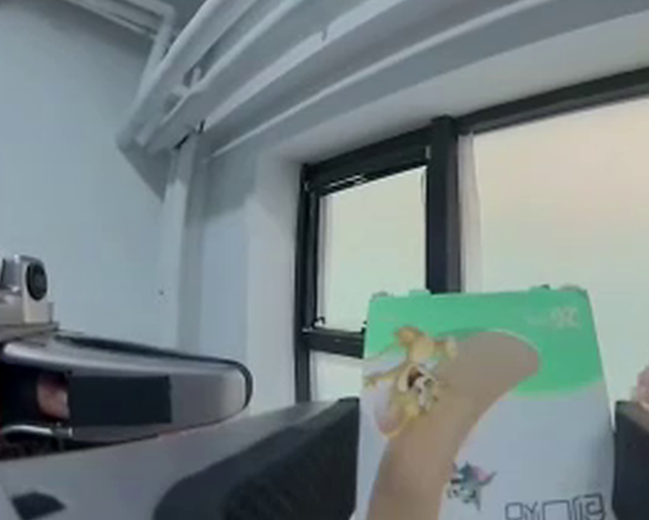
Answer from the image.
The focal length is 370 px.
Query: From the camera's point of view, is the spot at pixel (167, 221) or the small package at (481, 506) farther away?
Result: The spot at pixel (167, 221), it's more distant.
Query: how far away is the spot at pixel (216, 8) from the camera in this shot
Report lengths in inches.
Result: About 46 inches from the camera.
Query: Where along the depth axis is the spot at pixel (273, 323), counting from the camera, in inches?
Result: Around 78 inches.
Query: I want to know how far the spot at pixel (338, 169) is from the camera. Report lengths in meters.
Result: Roughly 1.88 meters from the viewpoint.
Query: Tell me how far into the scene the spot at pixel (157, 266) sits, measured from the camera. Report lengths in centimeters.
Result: That's 249 centimeters.
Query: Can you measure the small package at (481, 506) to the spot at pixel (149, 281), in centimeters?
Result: Approximately 270 centimeters.
